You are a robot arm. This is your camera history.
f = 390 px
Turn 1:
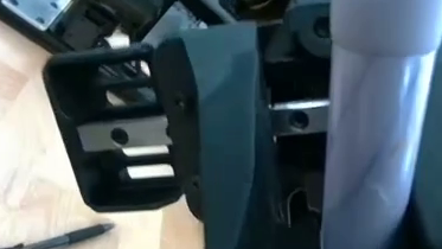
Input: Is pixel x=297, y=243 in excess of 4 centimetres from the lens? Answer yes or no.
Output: Yes
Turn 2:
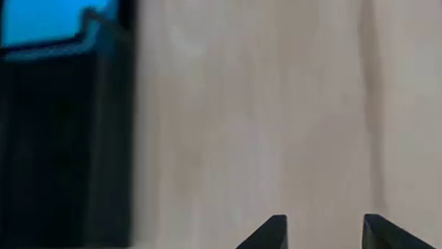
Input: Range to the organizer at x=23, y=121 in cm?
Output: 25.2
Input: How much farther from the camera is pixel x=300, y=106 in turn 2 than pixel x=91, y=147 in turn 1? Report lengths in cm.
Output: 7.5
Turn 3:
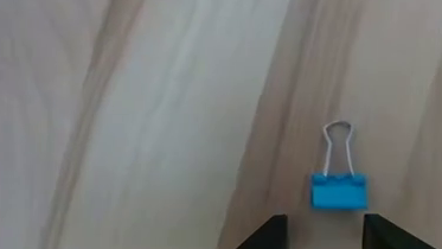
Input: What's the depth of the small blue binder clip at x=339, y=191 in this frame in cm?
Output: 10.2
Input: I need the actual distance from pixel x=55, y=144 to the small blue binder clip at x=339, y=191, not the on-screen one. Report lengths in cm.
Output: 8.0
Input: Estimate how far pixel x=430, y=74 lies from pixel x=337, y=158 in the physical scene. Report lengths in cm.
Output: 3.7
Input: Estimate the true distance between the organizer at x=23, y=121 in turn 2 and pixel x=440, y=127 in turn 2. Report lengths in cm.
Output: 24.1
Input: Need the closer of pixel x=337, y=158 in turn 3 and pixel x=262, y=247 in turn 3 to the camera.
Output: pixel x=262, y=247 in turn 3
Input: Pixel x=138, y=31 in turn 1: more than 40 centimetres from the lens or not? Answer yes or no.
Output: Yes
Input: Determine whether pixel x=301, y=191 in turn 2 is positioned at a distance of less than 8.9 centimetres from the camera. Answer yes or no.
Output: No
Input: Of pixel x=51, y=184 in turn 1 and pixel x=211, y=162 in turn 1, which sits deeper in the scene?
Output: pixel x=51, y=184 in turn 1
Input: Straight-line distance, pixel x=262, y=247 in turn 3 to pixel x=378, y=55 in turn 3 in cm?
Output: 6.4
